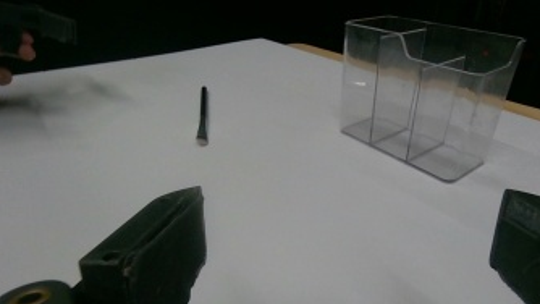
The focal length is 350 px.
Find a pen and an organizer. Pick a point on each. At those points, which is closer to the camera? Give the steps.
Pen: at (202, 138), depth ≈ 32.9 cm
Organizer: at (429, 71), depth ≈ 25.0 cm
Depths: 25.0 < 32.9
Answer: organizer
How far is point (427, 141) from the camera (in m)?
0.275
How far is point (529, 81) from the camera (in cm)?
150.2
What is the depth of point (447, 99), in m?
0.249
